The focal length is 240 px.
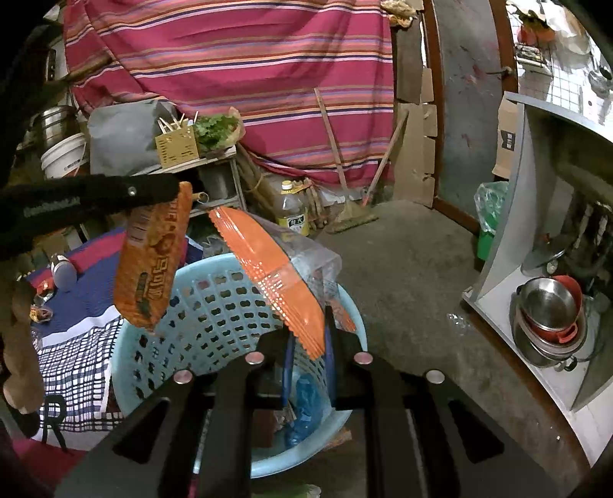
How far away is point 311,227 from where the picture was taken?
1.235 meters

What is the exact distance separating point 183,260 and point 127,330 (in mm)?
268

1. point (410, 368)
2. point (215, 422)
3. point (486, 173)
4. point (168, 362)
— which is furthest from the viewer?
point (486, 173)

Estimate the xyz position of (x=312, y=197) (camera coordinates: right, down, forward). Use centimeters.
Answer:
(3.1, -29.5, 126.2)

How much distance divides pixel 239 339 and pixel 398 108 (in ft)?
5.073

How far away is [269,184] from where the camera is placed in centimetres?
119.6

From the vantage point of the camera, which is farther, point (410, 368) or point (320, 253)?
point (410, 368)

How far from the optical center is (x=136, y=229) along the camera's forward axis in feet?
0.395

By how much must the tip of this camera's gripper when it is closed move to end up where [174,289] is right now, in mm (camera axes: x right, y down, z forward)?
(-167, 11, 132)

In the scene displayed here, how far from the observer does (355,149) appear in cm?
130.7

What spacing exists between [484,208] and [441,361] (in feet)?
1.795

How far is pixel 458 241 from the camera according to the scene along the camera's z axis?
1123 millimetres

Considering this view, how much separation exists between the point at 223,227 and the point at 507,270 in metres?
0.938

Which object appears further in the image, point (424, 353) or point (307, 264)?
point (424, 353)

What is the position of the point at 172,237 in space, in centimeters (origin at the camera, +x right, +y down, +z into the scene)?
(-9.4, -1.0, 14.7)

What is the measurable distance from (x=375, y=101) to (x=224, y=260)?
4.522 feet

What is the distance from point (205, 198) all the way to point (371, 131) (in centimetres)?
107.6

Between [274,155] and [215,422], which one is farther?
[274,155]

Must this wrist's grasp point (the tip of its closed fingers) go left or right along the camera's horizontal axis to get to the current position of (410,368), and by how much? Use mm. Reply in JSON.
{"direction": "right", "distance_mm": 319}

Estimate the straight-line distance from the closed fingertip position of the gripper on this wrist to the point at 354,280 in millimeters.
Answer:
883

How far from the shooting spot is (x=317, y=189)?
1.345 meters

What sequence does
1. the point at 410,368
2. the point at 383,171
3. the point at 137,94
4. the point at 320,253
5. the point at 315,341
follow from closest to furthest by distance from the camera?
the point at 315,341 → the point at 320,253 → the point at 410,368 → the point at 137,94 → the point at 383,171

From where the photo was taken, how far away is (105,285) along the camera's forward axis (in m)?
0.273

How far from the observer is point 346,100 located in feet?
3.772

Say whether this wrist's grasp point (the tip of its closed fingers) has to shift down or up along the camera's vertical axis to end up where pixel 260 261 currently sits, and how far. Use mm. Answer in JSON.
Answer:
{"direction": "up", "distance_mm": 32}

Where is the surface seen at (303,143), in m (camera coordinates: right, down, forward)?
(-0.022, -0.600, 1.213)

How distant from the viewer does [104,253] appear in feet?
1.175
